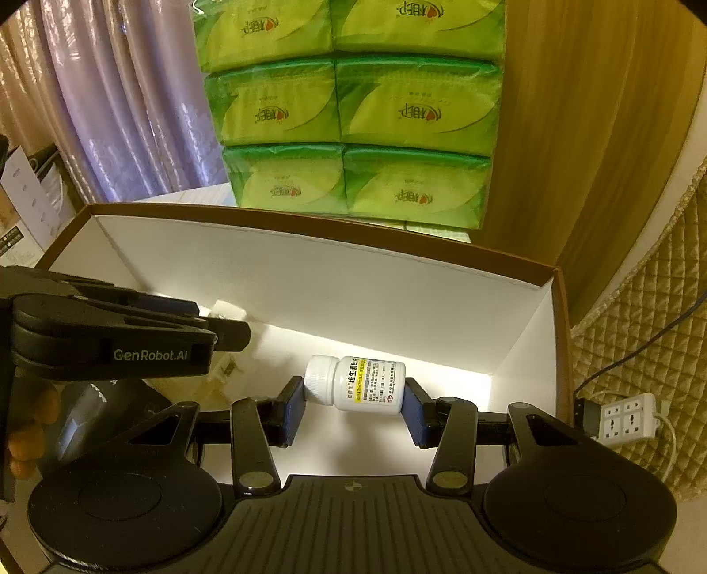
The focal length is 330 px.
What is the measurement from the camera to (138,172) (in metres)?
1.11

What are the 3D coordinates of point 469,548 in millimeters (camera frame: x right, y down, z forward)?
(18, 38, 39)

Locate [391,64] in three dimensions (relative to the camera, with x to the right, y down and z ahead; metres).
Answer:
(0.030, -0.182, 0.202)

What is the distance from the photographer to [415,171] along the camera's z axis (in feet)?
0.88

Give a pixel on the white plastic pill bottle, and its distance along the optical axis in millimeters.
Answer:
(358,384), 123 millimeters

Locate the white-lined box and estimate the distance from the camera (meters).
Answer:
(309, 283), 0.194 meters

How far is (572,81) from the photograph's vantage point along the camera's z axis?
10.47 inches

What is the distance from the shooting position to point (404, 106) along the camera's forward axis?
22.6cm

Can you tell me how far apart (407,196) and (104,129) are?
135.7 centimetres

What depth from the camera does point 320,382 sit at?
126 mm

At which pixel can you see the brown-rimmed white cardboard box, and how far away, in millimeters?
(522, 309), 153 millimeters

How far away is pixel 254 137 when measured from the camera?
0.901 ft

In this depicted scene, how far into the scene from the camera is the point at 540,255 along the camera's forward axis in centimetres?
52.2

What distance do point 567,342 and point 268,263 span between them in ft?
0.53

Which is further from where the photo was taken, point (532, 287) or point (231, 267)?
point (231, 267)

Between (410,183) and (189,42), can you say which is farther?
(189,42)

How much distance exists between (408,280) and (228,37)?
256 millimetres

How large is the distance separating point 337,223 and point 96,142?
1.47 metres

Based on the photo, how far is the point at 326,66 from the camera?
21.4cm

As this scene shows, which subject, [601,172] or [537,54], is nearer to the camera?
[537,54]
